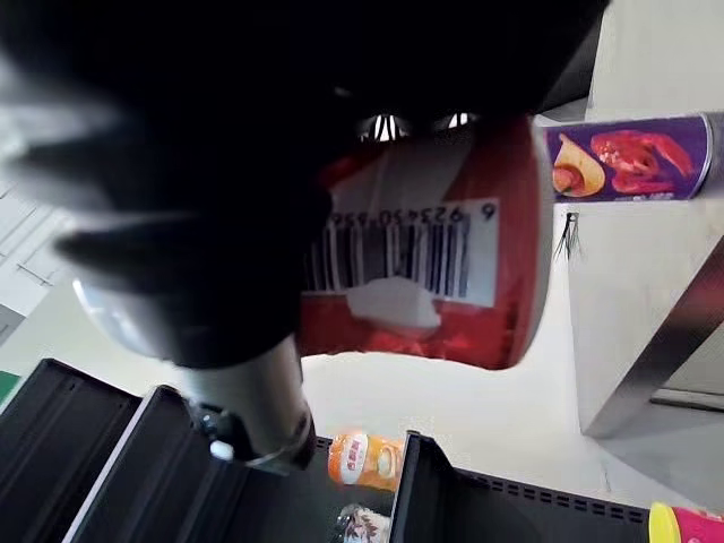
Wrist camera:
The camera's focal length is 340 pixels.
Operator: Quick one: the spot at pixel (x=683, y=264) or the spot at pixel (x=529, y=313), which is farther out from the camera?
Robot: spot at pixel (x=683, y=264)
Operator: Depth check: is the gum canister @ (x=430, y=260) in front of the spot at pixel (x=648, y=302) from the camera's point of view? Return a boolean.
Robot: true
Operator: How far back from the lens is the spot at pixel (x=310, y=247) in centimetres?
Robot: 7.4
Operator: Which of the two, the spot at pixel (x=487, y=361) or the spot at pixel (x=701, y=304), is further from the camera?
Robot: spot at pixel (x=701, y=304)
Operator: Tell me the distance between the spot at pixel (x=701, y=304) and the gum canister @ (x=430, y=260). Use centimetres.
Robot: 31.4
